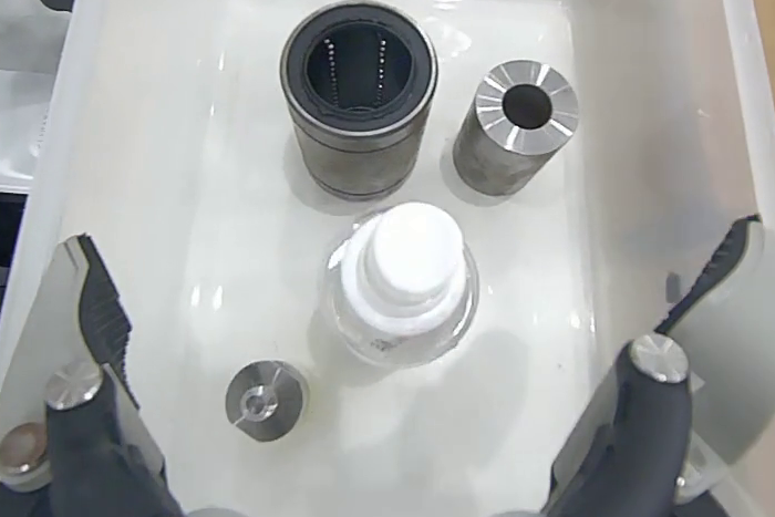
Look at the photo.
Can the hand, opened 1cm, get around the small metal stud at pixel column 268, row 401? No.
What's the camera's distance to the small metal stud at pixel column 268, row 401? Roughly 160mm from the viewpoint.
